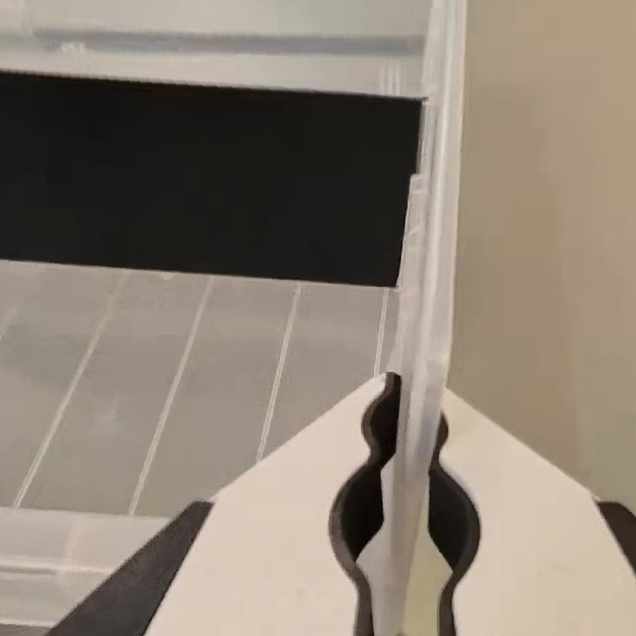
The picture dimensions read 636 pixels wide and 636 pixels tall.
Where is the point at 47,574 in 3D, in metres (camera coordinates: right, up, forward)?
(-0.056, -0.055, 0.137)

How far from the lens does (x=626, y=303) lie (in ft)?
0.917

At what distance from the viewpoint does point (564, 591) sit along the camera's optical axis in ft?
0.234

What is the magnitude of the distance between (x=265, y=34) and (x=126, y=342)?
178 mm

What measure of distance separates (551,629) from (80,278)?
9.96 inches

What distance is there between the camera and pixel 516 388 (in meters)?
0.251

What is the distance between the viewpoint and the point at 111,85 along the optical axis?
0.225 metres

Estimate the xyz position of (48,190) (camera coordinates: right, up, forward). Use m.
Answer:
(-0.093, 0.040, 0.260)

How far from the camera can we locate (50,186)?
259 mm

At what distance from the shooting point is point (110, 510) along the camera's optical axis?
21.1 cm

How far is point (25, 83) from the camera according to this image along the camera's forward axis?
23.0 centimetres

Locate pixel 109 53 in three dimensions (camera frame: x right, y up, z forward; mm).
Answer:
(-98, 123, 372)

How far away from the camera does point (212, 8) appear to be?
0.351m

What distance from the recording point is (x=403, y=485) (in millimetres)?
128
